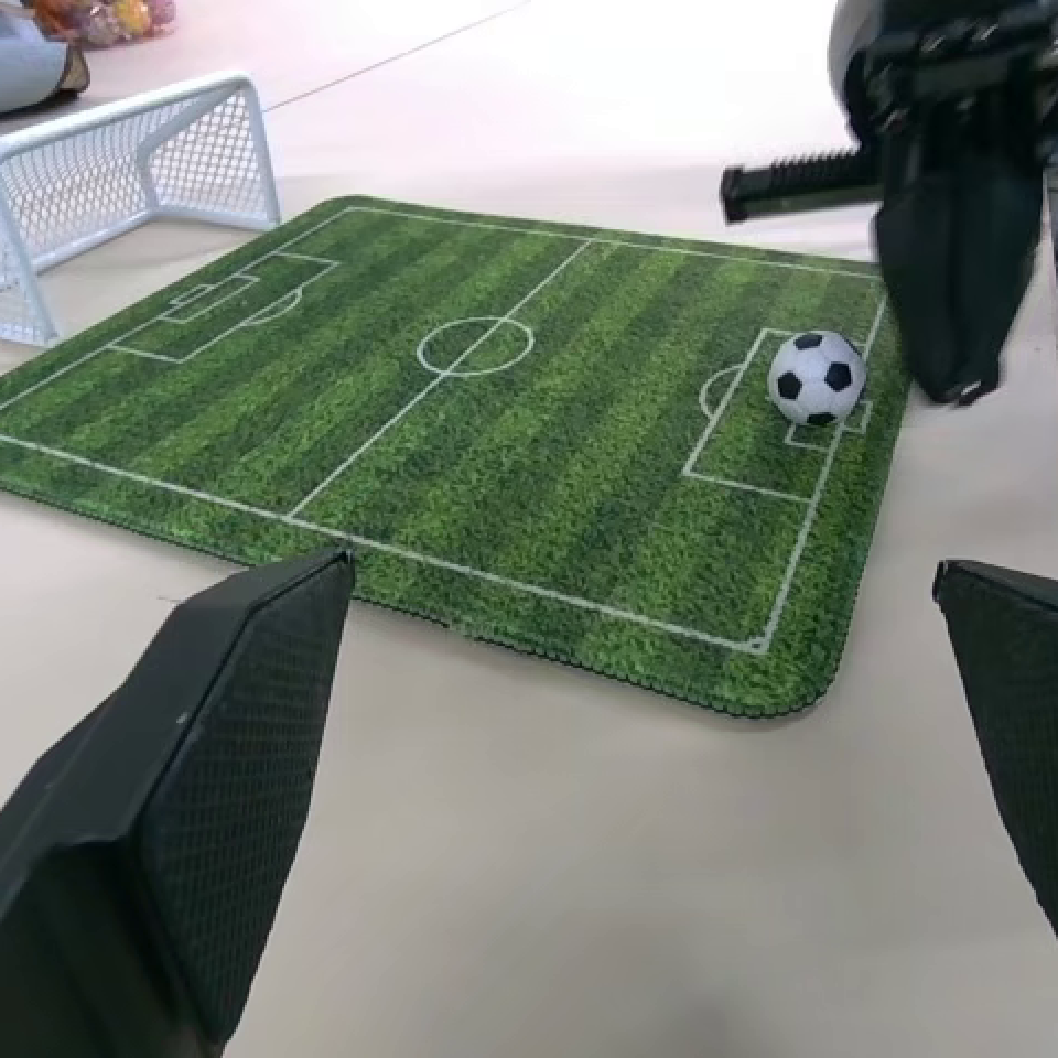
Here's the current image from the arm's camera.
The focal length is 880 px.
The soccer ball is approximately 2 cm in width.
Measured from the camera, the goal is 28 cm away.
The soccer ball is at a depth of 20 cm.
